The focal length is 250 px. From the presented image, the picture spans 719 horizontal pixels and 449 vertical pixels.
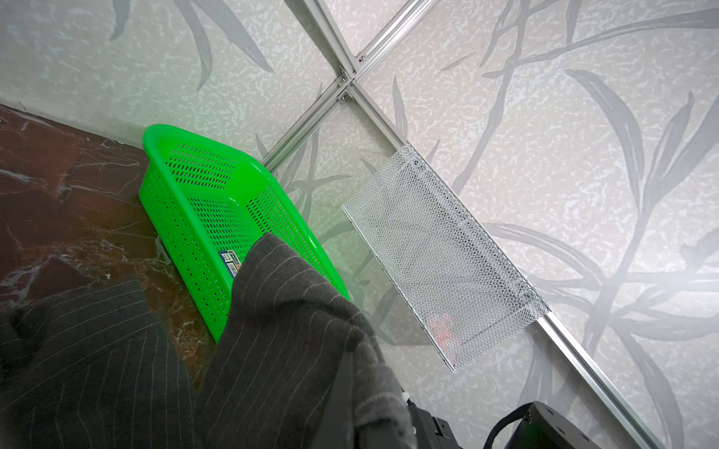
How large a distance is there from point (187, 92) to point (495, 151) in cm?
60.7

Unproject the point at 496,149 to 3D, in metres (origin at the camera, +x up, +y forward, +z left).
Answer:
(0.144, 0.522, -0.286)

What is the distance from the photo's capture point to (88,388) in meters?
0.19

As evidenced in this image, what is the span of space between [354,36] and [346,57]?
5.2 centimetres

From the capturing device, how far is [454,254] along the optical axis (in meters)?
0.45

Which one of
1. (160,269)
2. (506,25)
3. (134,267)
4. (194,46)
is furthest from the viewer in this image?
(506,25)

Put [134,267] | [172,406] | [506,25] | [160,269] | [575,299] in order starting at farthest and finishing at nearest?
[506,25] > [575,299] > [160,269] > [134,267] > [172,406]

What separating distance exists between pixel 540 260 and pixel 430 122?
350 millimetres

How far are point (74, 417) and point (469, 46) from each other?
2.508ft

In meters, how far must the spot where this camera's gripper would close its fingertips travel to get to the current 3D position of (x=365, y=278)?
0.51

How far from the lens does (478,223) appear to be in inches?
16.59

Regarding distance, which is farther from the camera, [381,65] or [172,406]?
[381,65]

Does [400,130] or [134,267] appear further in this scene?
[400,130]

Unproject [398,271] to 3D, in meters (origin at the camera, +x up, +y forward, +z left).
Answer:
(-0.083, 0.469, -0.075)

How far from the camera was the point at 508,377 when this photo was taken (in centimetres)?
48.3

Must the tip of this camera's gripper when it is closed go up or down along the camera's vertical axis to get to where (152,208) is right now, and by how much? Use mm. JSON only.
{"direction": "up", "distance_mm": 70}

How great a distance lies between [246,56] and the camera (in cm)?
47.4

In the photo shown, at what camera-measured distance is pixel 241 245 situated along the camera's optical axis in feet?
1.62

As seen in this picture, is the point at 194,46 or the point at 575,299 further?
the point at 575,299

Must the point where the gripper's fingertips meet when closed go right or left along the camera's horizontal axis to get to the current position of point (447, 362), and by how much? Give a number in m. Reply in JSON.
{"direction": "right", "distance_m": 0.148}

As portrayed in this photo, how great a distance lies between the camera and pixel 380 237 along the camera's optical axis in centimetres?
48.0

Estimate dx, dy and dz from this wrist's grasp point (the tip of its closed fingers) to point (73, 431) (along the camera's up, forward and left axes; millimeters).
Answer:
(-80, 75, 191)

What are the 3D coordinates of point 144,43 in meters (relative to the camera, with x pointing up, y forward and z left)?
(0.253, 0.376, 0.320)

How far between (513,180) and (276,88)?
0.54m

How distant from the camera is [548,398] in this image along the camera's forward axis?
45.9 cm

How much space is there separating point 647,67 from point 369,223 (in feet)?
1.84

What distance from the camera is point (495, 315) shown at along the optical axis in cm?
41.4
